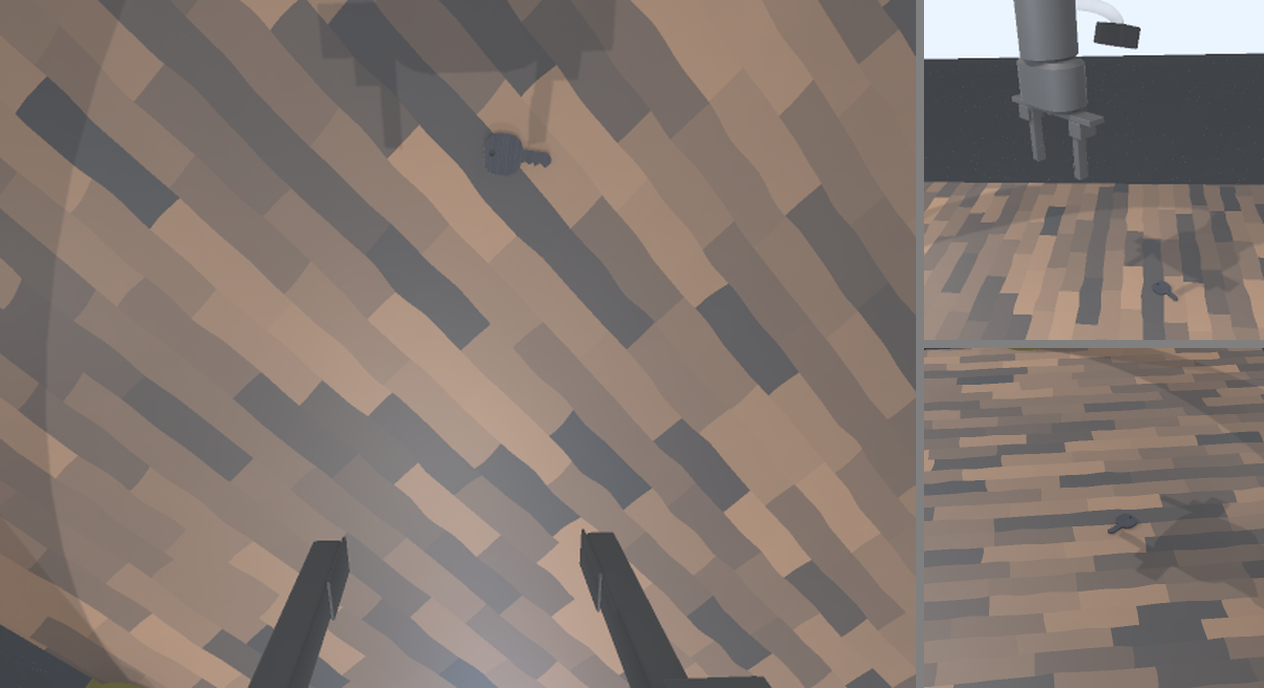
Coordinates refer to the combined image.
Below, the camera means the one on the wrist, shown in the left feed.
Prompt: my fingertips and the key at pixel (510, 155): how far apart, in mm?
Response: 251 millimetres.

